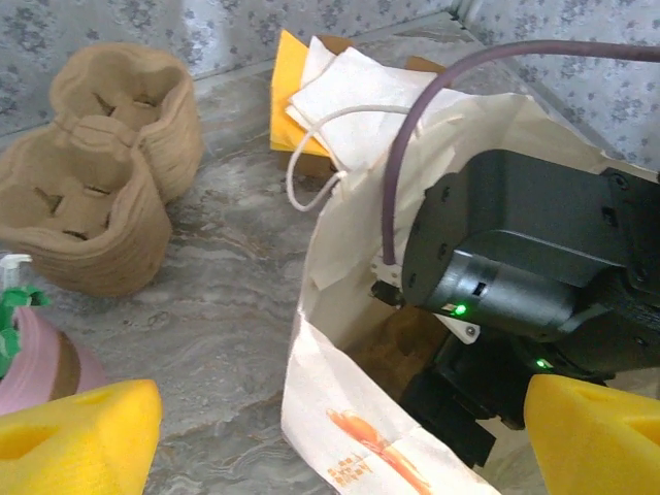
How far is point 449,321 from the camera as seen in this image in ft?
0.785

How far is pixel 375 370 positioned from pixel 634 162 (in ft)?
2.020

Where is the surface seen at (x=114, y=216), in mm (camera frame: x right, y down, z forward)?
(-164, -24, 299)

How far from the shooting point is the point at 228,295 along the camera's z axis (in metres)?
0.422

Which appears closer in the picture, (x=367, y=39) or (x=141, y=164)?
(x=141, y=164)

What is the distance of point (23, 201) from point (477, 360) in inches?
13.57

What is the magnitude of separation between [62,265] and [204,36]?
0.386 meters

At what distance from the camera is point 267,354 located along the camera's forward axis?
40.1 centimetres

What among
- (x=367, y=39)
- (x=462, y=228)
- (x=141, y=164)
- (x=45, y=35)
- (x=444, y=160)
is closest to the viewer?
(x=462, y=228)

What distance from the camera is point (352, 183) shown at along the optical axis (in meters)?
0.189

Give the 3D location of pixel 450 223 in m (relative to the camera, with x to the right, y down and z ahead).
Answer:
(0.041, -0.009, 0.145)

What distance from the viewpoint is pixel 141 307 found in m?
0.400

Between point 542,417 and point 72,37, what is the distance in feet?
1.847

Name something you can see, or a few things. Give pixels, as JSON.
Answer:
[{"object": "brown band", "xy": [66, 367]}]

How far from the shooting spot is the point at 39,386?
0.248 metres

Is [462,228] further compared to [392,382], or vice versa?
[392,382]

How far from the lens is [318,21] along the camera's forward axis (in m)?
0.632

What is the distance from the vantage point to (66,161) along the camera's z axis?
330 millimetres
